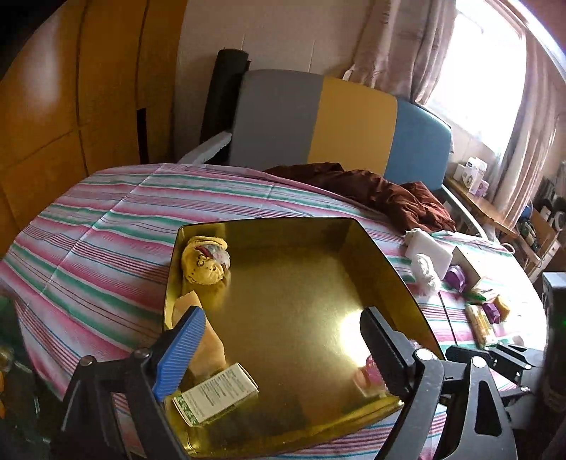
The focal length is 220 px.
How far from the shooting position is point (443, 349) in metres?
0.231

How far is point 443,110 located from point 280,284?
155.8 centimetres

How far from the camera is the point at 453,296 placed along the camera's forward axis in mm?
321

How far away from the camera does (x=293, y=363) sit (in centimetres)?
21.4

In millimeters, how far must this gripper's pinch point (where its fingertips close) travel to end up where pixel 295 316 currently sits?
139

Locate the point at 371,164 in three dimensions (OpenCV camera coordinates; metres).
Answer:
(0.425, -0.394, 0.918)

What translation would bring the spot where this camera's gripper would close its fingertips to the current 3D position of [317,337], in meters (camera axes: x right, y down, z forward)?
(0.042, 0.072, 0.111)

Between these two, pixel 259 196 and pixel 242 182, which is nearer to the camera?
pixel 259 196

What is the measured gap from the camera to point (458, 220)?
1277 mm

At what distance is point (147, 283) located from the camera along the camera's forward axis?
0.854 ft

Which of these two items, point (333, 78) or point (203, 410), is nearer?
point (203, 410)

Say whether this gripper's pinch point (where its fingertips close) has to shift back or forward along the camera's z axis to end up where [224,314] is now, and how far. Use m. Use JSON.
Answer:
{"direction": "forward", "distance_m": 0.116}

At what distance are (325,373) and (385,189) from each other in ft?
1.415

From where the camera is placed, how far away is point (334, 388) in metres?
0.195

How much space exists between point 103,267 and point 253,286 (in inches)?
9.76

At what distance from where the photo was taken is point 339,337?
0.801ft

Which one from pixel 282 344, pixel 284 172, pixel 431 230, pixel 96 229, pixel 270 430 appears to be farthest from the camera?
pixel 284 172

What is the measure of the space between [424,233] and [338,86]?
82.6 centimetres

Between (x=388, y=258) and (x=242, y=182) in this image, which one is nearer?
(x=388, y=258)

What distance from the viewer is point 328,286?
0.302 metres

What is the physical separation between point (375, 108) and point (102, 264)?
3.710 ft

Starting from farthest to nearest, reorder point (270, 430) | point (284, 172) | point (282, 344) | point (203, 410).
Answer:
point (284, 172) > point (282, 344) > point (270, 430) > point (203, 410)

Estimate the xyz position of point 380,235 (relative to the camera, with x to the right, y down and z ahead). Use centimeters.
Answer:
(20.4, -2.6, 42.1)

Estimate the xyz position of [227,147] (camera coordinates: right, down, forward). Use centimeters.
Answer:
(-26.5, -48.8, 96.0)

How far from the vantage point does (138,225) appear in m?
0.342

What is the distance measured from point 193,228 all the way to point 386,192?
1.383ft

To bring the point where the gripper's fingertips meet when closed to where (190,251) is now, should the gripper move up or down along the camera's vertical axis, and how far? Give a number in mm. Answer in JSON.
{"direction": "up", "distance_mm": 30}
